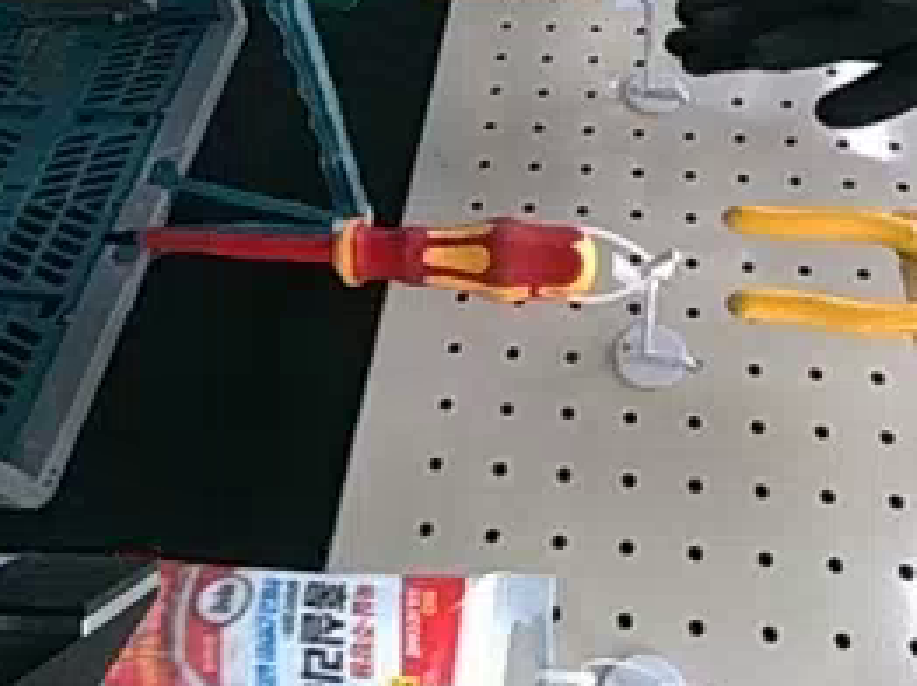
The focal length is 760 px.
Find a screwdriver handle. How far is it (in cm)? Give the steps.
Pixel: (502, 257)
Endpoints: (334, 259), (596, 259)
Size in the image = 596 - 334 = 262 px
True size ≈ 10.1 cm
Depth = focal length × true size / size in the image = 760 × 10.1 / 262 = 29.3 cm
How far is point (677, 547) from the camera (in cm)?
32.2
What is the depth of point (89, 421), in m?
0.39
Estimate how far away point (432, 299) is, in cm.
39.0
